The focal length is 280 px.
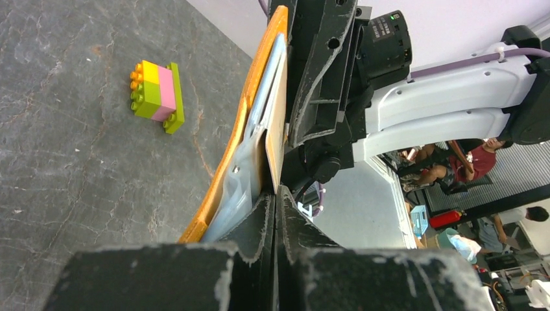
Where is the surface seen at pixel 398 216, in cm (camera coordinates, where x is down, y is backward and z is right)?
(17.3, -81.0, 34.5)

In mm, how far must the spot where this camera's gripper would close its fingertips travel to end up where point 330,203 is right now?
440

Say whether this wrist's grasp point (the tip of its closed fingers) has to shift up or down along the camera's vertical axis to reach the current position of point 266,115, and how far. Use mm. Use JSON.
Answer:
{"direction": "up", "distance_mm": 36}

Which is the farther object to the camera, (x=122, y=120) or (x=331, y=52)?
(x=122, y=120)

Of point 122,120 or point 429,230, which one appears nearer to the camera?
point 122,120

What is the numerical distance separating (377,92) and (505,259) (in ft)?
15.359

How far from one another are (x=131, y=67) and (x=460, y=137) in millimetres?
435

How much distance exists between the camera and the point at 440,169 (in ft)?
10.586

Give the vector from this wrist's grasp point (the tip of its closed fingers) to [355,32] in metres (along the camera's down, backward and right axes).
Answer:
(-0.117, -0.072, 0.062)

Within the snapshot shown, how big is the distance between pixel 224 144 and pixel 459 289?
41.1cm

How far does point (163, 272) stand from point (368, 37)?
0.940 ft

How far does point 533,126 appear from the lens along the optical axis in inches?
12.69

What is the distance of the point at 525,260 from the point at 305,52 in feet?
16.044

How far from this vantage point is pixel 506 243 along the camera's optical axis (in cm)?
370.3

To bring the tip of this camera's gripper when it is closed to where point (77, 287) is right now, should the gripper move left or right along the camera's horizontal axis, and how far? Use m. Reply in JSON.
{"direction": "left", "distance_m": 0.020}

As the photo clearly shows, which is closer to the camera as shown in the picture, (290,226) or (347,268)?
(347,268)

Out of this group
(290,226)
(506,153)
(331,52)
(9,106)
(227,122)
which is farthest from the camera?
(506,153)

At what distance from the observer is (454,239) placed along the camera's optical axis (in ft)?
8.185

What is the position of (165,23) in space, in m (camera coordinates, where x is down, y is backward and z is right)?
(-0.218, -0.456, -0.187)

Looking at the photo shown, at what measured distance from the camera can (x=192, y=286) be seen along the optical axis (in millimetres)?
31

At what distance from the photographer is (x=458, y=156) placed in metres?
3.041

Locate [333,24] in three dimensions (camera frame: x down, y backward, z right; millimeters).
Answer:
(-89, -189, 36)

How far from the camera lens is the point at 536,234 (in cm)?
363.3

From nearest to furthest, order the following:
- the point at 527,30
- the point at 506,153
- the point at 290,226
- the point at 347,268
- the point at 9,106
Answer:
the point at 347,268
the point at 290,226
the point at 9,106
the point at 527,30
the point at 506,153

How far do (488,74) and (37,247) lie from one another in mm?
459

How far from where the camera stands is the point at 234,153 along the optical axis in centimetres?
10.6

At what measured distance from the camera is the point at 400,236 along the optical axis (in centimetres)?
75.2
